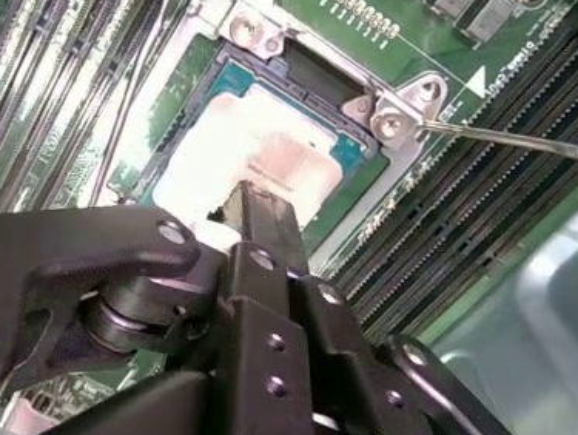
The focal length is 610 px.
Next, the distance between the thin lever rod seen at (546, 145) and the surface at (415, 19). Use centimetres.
Around 5.1 cm

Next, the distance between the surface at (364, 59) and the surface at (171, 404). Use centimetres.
Around 11.6 cm

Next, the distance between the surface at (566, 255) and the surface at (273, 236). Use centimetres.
Around 10.2 cm

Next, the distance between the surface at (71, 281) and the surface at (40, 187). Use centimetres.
Around 9.0 cm

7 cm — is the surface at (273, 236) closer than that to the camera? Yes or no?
No

